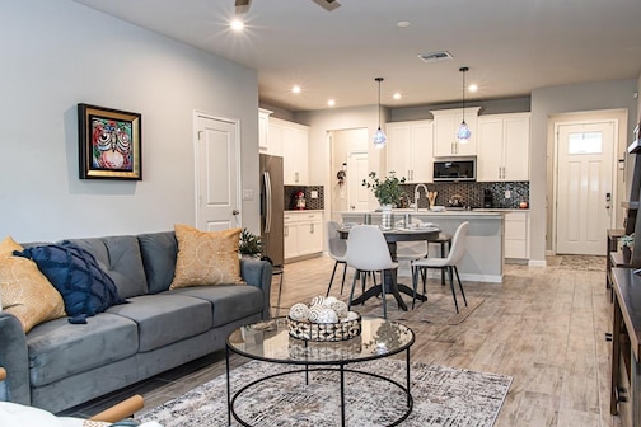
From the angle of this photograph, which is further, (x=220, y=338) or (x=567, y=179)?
(x=567, y=179)

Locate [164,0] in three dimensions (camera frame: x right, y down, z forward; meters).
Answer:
(-1.25, -1.70, 4.06)

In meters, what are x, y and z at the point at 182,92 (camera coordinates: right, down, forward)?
(-1.39, -1.22, 5.08)

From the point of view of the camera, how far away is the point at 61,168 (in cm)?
390

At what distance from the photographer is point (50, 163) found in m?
3.82

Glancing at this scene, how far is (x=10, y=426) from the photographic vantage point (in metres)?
1.00

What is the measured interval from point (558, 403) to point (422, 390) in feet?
2.41

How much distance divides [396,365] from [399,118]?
6.59 metres

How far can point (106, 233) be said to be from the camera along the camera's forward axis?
4.27m

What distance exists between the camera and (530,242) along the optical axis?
25.4 ft

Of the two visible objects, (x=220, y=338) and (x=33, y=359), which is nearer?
(x=33, y=359)

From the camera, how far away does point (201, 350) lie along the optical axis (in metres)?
3.31

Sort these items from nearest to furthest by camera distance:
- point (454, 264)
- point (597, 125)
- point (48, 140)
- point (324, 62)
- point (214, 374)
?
1. point (214, 374)
2. point (48, 140)
3. point (454, 264)
4. point (324, 62)
5. point (597, 125)

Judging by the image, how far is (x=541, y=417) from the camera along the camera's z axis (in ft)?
8.28

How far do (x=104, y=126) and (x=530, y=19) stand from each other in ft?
12.6

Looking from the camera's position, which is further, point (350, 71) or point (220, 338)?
point (350, 71)

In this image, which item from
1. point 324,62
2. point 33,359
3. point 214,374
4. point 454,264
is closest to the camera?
point 33,359

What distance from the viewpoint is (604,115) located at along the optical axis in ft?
27.2

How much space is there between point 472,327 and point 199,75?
146 inches

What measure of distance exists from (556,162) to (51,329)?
8.50 m

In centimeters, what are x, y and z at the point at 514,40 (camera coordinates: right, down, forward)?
(198, -177, 512)

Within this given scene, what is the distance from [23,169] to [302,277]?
4.04 meters

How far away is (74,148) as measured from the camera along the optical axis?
3989mm
